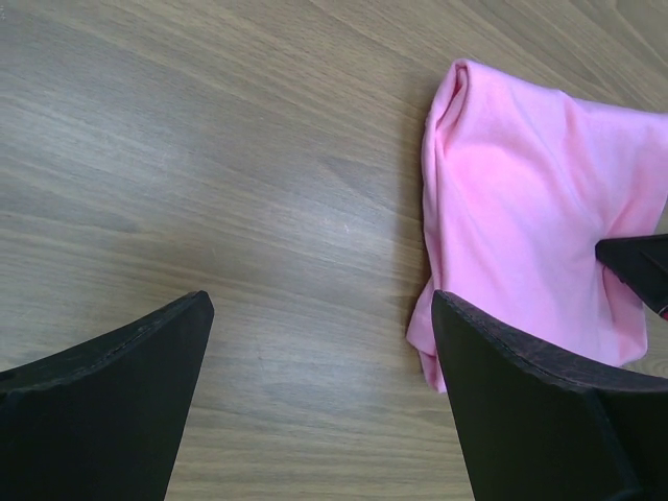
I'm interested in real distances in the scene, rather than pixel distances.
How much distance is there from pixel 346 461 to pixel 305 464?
2.8 cm

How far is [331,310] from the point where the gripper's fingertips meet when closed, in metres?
0.10

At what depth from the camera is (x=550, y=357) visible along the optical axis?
8.5 cm

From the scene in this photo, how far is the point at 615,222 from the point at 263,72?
290 mm

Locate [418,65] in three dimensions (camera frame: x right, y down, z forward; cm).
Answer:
(5.1, -12.0, 25.6)

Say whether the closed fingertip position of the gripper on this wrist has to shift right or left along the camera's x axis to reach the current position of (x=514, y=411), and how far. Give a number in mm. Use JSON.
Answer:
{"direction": "right", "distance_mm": 43}

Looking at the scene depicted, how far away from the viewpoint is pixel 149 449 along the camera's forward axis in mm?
104

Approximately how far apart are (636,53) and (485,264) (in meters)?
0.24

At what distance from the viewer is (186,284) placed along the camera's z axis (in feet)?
0.69

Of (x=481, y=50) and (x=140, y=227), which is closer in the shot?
(x=140, y=227)

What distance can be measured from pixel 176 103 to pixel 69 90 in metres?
0.05

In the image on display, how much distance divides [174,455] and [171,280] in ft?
0.34

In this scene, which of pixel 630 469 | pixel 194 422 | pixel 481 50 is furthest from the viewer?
pixel 481 50

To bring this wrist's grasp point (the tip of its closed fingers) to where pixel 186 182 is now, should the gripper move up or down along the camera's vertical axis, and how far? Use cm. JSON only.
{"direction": "up", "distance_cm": 5.4}

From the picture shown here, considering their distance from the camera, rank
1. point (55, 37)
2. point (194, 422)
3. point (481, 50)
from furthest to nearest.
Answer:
1. point (481, 50)
2. point (194, 422)
3. point (55, 37)

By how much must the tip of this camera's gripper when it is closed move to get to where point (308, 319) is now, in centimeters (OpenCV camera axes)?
(-1.1, 2.1, 9.0)

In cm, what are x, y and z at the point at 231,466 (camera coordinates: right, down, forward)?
(-6.0, 11.8, 22.8)

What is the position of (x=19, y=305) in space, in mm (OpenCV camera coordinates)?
(-144, 22, 182)

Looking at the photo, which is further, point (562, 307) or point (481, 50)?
point (562, 307)

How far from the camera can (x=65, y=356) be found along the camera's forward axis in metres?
0.09

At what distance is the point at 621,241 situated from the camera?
0.31m

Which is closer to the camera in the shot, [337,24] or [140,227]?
[140,227]

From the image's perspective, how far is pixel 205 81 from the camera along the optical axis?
8.11 inches

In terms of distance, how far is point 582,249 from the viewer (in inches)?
12.27

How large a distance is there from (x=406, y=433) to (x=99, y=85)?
26.9 centimetres

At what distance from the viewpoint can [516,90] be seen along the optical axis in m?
0.25

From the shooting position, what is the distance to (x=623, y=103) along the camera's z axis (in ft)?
1.11
